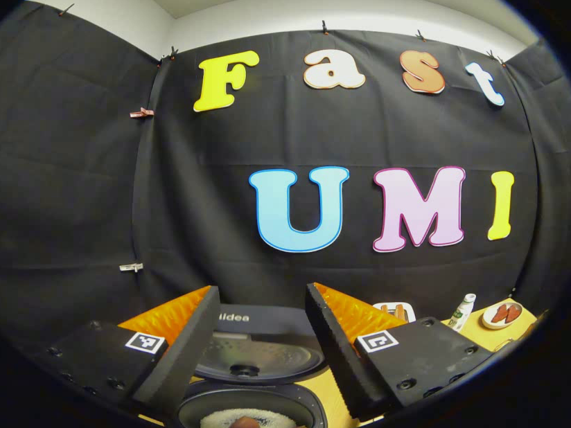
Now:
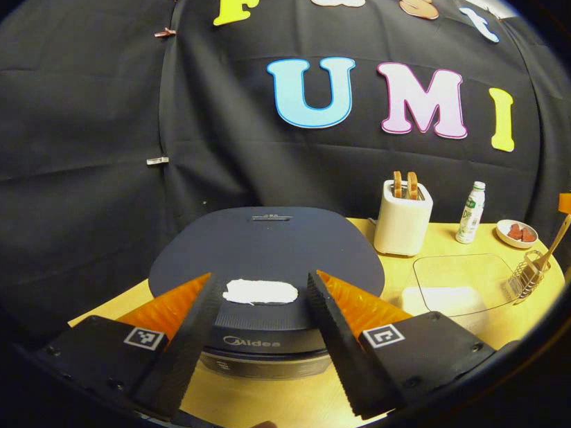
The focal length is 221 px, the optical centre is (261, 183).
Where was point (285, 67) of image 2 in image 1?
[270, 179]
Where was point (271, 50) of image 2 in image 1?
[255, 155]
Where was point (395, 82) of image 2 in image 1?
[392, 193]
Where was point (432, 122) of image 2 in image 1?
[427, 234]
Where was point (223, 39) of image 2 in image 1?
[203, 130]
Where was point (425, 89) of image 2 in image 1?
[424, 197]
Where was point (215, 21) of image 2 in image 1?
[195, 106]
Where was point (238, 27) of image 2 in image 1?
[219, 116]
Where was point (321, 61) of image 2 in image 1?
[311, 173]
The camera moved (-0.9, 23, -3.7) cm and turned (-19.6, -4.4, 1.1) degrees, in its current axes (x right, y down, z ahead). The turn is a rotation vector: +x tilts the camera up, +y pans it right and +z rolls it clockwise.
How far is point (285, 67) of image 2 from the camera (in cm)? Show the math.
Same point in image 1: (270, 179)
Lens distortion: too large to triangulate
Estimated depth ≈ 72.5 cm
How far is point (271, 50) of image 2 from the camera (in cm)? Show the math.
Same point in image 1: (255, 155)
Lens distortion: too large to triangulate
Estimated depth ≈ 72.3 cm
